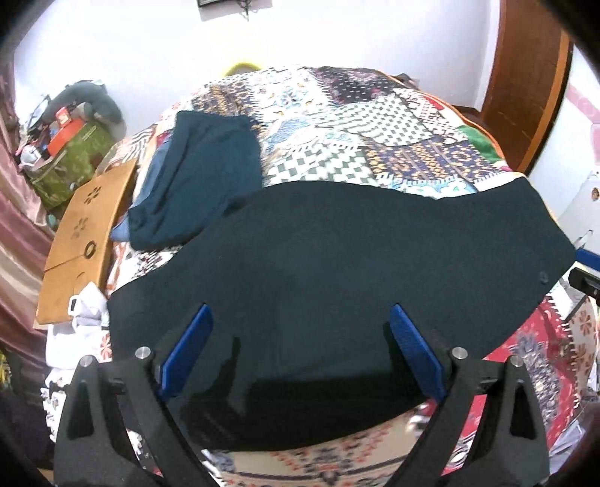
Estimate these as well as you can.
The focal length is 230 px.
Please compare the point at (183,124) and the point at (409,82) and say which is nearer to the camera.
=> point at (183,124)
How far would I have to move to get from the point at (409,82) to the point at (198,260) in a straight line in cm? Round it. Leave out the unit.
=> 176
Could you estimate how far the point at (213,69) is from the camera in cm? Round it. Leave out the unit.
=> 103
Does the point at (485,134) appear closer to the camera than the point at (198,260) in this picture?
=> no
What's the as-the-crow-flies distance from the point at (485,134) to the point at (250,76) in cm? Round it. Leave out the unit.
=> 69
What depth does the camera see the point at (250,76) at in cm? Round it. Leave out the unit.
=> 58
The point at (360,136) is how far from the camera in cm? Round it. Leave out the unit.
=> 38
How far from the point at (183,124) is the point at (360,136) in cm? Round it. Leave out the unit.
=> 36
